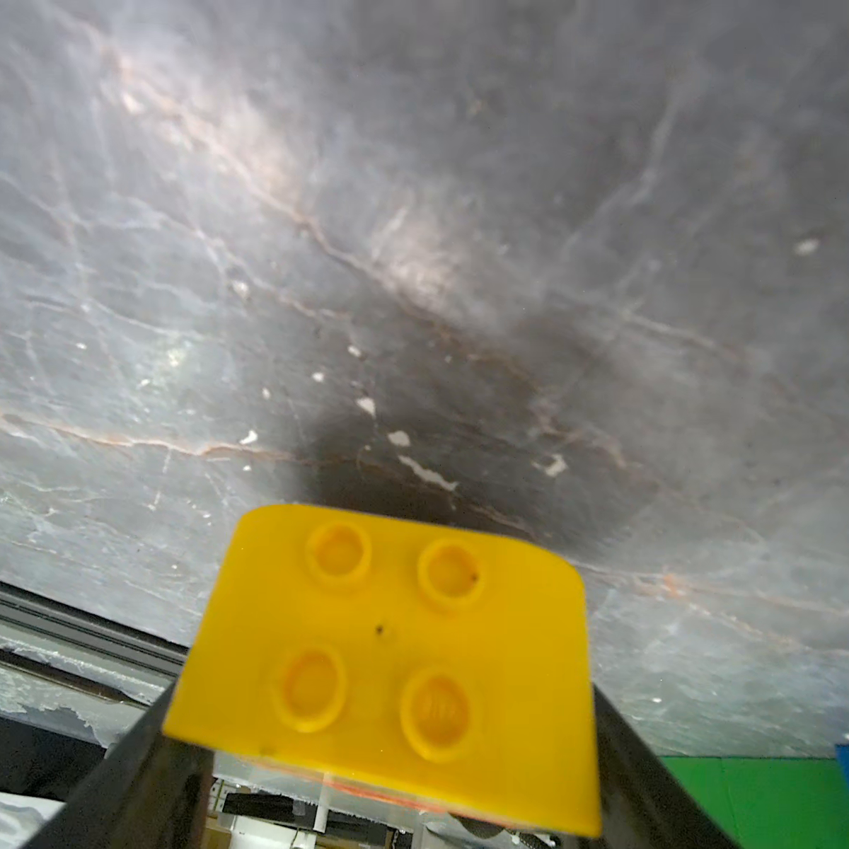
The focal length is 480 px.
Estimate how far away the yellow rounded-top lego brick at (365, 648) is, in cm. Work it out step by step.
Physical size ~ 5.8 cm
Endpoints: (206, 612), (592, 700)
Size in the image = sqrt((592 - 206)**2 + (700 - 612)**2) = 396 px
Depth = focal length * physical size / size in the image = 480 * 5.8 / 396 = 7.0 cm
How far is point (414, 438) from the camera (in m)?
0.085
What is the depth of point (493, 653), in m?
0.065
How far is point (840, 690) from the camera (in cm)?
12.7
